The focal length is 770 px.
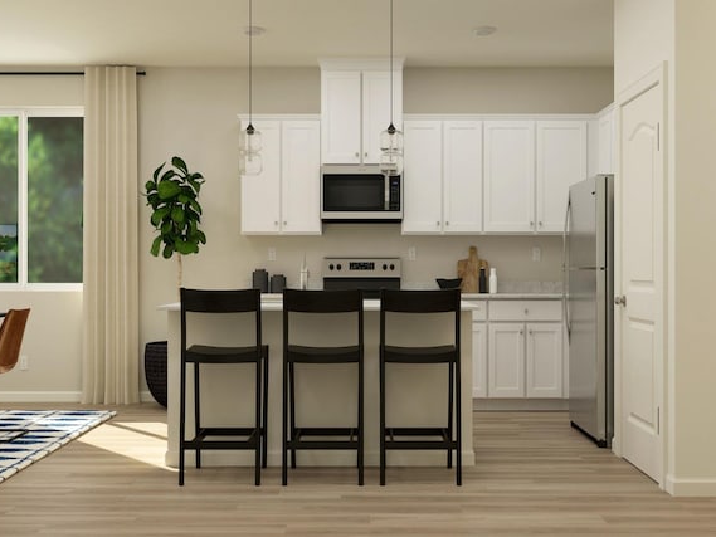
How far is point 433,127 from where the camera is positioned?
22.0 feet

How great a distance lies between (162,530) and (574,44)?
486 cm

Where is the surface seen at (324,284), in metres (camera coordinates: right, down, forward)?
(-0.30, 0.15, 6.90)

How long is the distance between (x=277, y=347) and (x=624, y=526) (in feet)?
7.03

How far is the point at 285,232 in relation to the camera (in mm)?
6680

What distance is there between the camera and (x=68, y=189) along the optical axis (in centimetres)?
717

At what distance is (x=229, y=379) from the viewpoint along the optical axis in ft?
15.0

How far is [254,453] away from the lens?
4566mm

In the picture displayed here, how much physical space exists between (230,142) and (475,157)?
7.22ft

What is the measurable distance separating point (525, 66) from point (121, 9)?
11.5 ft

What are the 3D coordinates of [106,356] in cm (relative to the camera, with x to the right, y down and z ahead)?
(-222, 78, 685)

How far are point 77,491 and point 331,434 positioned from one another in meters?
1.42

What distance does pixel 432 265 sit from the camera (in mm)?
7012

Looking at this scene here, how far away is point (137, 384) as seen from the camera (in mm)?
6872

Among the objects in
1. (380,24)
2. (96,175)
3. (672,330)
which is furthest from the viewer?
(96,175)

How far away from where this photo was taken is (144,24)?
5762 mm

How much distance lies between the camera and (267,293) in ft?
22.2

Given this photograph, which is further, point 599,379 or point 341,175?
point 341,175

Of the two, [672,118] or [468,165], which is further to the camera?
[468,165]

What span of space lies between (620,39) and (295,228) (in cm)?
305

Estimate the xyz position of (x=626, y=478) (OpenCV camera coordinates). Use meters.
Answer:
(1.50, 1.17, 4.30)

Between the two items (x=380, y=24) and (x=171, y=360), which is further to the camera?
(x=380, y=24)

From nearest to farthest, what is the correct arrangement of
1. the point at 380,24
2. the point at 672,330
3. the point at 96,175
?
1. the point at 672,330
2. the point at 380,24
3. the point at 96,175
